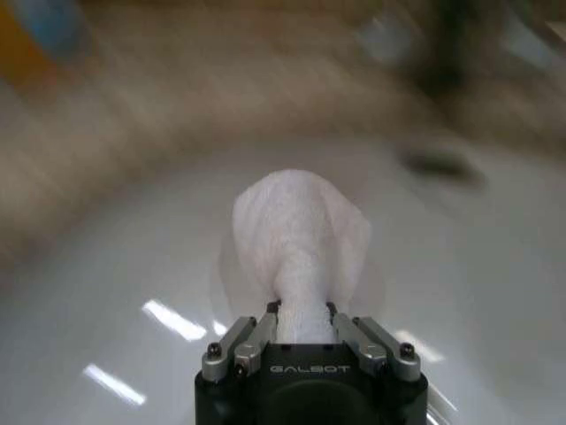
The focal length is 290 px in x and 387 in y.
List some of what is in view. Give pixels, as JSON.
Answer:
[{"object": "small thick white terry towel", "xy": [298, 243]}]

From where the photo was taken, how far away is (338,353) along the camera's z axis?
0.133 m
